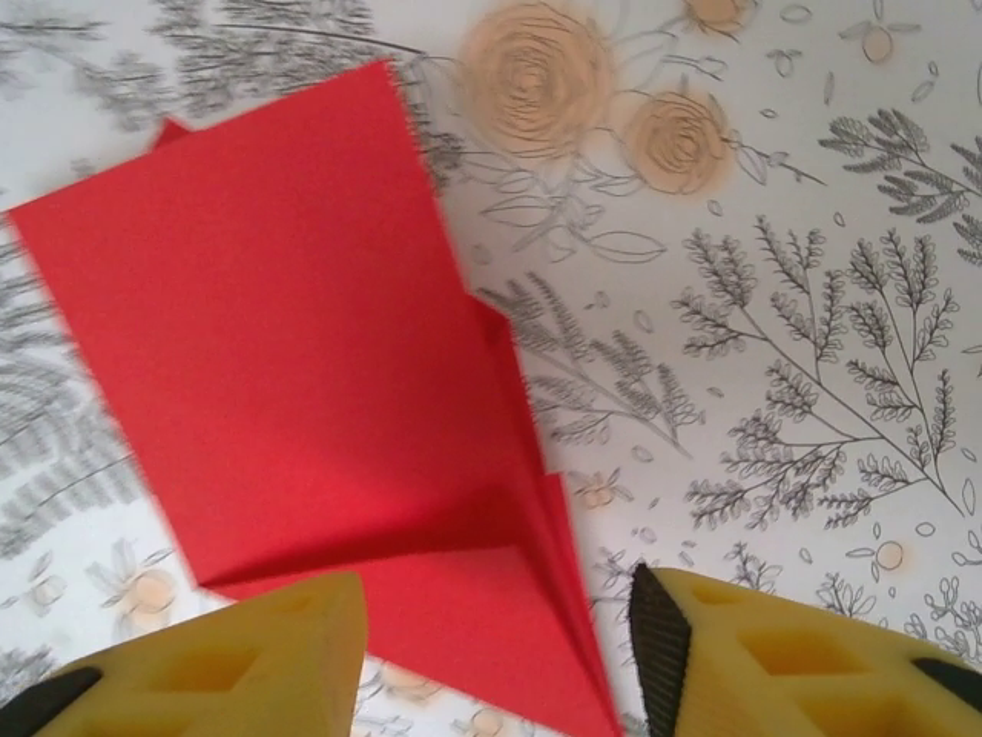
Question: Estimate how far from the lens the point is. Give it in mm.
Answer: 166 mm

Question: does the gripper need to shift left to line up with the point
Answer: no

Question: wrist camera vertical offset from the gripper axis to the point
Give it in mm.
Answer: 82 mm down

